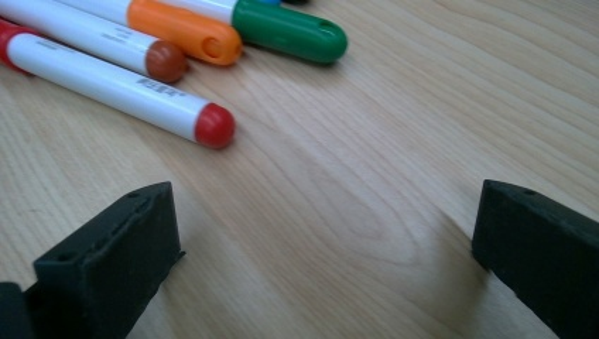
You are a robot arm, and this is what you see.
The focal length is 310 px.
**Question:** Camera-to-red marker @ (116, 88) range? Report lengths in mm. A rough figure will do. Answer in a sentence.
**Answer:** The red marker @ (116, 88) sits about 107 mm away.

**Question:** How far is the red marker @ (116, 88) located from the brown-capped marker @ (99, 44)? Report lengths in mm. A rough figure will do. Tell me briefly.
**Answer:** Roughly 25 mm in a straight line.

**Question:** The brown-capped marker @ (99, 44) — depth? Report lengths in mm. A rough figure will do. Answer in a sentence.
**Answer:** The brown-capped marker @ (99, 44) sits about 117 mm away.

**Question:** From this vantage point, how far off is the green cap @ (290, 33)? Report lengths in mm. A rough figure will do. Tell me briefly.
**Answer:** Depth: 119 mm.

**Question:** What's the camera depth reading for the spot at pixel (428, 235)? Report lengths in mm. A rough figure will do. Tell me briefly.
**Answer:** Roughly 98 mm from the viewpoint.

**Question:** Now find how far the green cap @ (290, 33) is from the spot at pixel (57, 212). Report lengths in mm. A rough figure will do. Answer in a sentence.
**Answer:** I'd say 103 mm.

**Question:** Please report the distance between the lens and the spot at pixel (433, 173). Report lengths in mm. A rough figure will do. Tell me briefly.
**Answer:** Looks like 108 mm.

